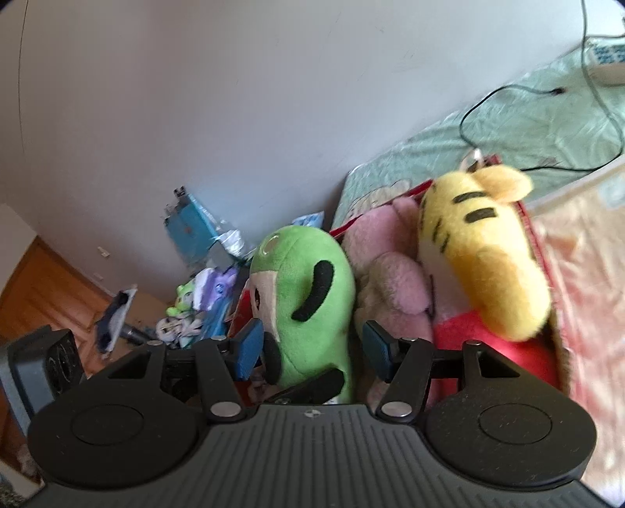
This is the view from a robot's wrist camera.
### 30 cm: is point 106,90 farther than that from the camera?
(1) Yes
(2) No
1

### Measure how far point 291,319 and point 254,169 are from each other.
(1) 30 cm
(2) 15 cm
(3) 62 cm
3

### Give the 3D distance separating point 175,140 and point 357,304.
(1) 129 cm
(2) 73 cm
2

